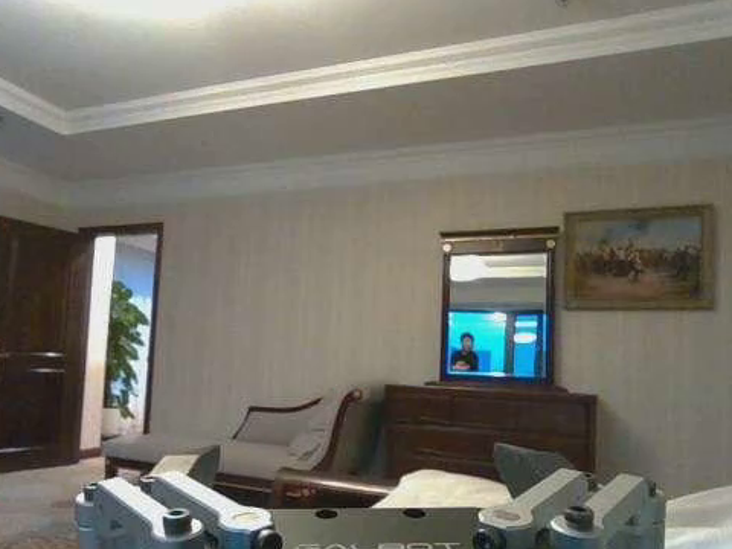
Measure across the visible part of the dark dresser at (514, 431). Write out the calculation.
True size ≈ 113.6 cm
Opposite edges: (383, 431), (595, 431)
Apparent size = 595 - 383 = 212 px
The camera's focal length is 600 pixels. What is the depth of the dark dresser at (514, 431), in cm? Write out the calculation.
Distance from the camera = focal length · true size / apparent size = 600 · 113.6 / 212 = 321.5 cm
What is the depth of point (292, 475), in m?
2.151
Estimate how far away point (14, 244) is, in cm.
464.3
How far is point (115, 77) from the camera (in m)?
3.450
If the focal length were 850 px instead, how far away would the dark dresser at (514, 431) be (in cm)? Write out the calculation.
Distance from the camera = focal length · true size / apparent size = 850 · 113.6 / 212 = 455.5 cm
